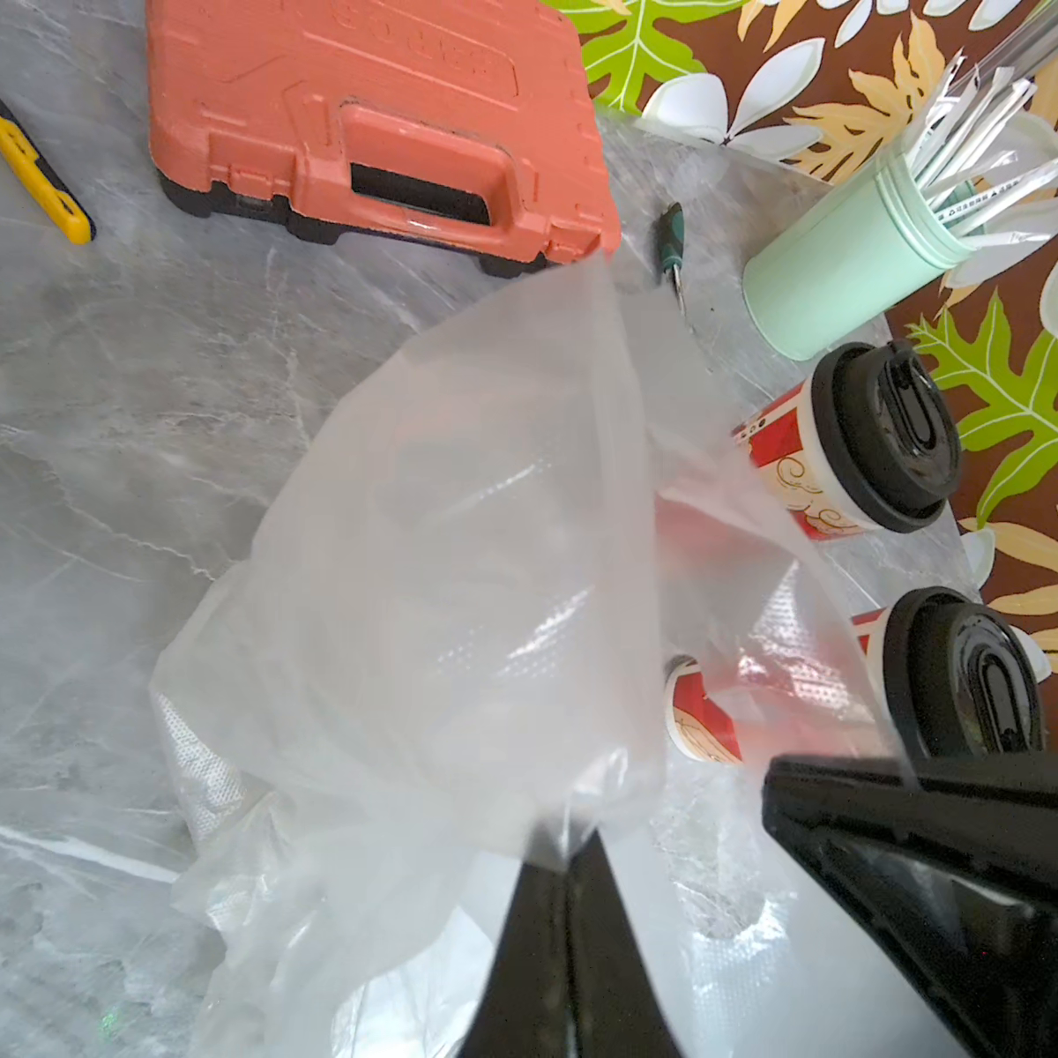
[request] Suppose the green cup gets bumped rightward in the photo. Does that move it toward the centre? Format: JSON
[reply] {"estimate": "no"}
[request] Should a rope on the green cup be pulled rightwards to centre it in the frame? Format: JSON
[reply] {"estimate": "no"}
